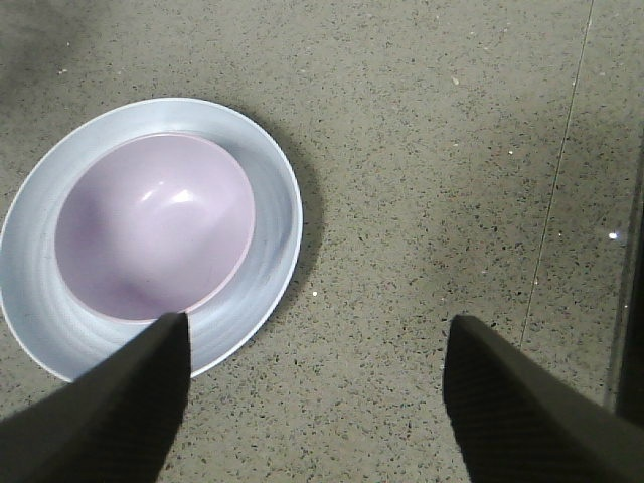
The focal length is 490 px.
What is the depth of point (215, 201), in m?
0.375
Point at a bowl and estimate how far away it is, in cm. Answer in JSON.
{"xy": [155, 225], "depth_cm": 38.2}
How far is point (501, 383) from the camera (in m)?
0.091
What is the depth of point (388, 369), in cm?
33.3
